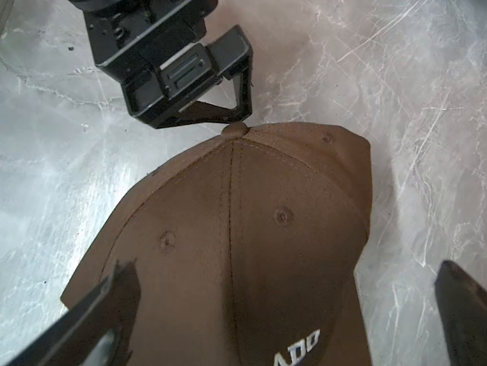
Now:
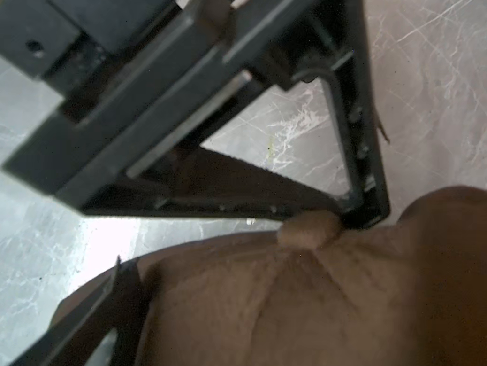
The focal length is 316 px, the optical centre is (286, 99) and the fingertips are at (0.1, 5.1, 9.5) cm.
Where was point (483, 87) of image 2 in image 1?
[404, 93]
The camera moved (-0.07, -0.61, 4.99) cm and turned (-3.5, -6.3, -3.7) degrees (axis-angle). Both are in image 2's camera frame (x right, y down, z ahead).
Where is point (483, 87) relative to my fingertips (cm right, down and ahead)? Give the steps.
Match in image 1: (404, 93)
Lens distortion: small
Without the rotation = (404, 93) rotated by (3.5, 6.3, 3.7) degrees = (447, 82)
Shift in x = 447 - 483 = -36 px
Pixels from centre = 447 - 286 = 161 px
Depth = (focal length * move right - pixels from centre * move ahead) / shift = (316 * (-0.07) - 161 * 4.99) / (-36) = (-22.12 - 803.39) / (-36) = -825.51 / (-36) = 22.9 cm
Right of the camera = (x - centre x) * depth / focal length = (483 - 286) * 22.9 / 316 = 14.3 cm
Down from the camera = (y - centre y) * depth / focal length = (87 - 99) * 22.9 / 316 = -0.9 cm
Offset = (right, down, depth) - fingertips = (14.3, -0.9, 22.9) - (0.1, 5.1, 9.5) = (14.2, -6.0, 13.4) cm
Between the fingers? no
